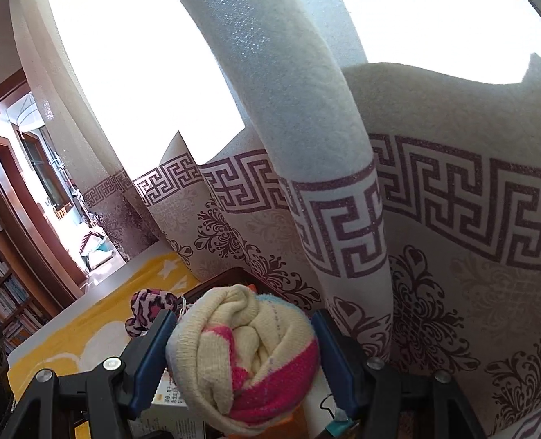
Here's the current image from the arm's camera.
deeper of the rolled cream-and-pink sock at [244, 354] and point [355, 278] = point [355, 278]
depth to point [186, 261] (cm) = 40.4
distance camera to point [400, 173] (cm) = 12.3
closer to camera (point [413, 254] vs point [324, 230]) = point [324, 230]
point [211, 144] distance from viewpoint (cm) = 18.9
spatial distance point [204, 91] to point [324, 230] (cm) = 14.3
